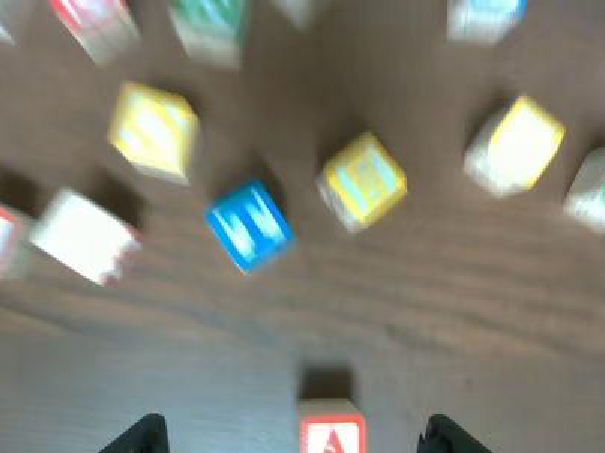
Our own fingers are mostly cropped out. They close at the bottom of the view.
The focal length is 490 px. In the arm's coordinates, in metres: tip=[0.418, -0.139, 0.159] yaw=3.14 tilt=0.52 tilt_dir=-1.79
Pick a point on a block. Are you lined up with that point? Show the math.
Block: pixel (245, 218)
Spot straight below the gripper: (250, 350)
Offset right in the image ≈ -0.005 m
Offset up in the image ≈ 0.064 m
Image right, in the arm's axes = (cos(yaw), sin(yaw)) = (cos(3.14), sin(3.14)) = (-1.000, 0.002)
Image up, in the arm's axes = (-sin(yaw), cos(yaw)) = (-0.002, -1.000)
Move = offset right · image right + offset up · image up = -0.005 · (-1.000, 0.002) + 0.064 · (-0.002, -1.000) = (0.005, -0.064) m
New position = tip + move = (0.418, -0.139) + (0.005, -0.064) = (0.423, -0.203) m
Length of the move = √(0.005² + (-0.064)²) = 0.064 m
Lined up (within 0.02 m)? 0.064 ≥ 0.02, so no
